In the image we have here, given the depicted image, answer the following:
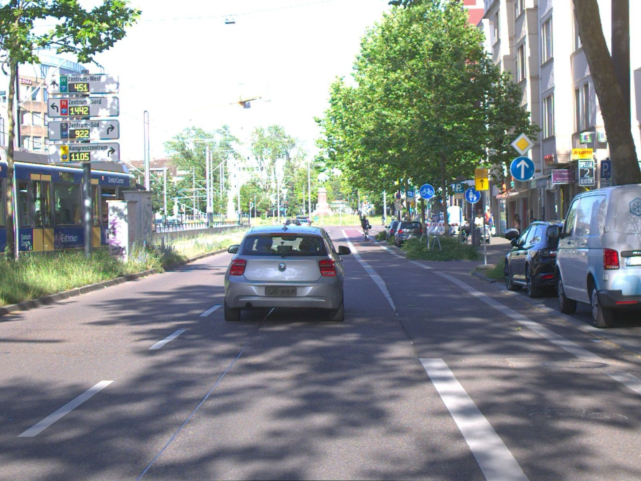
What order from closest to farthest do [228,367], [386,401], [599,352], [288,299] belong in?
[386,401] → [228,367] → [599,352] → [288,299]

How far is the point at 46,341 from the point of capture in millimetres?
16452

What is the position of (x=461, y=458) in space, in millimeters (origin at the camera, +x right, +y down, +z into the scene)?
(898, 1385, 8779)

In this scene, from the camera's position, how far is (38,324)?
1893cm

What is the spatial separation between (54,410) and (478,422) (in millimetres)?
3320

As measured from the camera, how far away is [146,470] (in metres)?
8.21

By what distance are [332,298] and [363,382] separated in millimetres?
6448

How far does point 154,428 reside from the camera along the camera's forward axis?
9870 mm

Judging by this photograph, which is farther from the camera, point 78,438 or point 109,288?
point 109,288

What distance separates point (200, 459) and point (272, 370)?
4.93 meters

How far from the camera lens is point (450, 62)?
54.0 metres

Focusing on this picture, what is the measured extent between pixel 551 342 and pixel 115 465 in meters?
9.58

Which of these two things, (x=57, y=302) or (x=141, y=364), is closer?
(x=141, y=364)

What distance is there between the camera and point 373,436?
9510 millimetres

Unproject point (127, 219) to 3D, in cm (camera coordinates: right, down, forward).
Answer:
(-507, -56, 3602)

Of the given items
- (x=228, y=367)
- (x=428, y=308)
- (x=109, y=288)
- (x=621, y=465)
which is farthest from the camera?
(x=109, y=288)

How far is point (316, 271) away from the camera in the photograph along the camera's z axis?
19116 millimetres

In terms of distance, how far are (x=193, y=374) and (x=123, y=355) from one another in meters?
1.89

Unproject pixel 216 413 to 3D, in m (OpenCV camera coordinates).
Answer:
(-0.81, 1.34, 10.73)

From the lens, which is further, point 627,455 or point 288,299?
point 288,299

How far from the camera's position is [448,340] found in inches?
672

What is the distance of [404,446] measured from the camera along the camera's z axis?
9.13 m

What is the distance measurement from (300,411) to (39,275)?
1489 centimetres
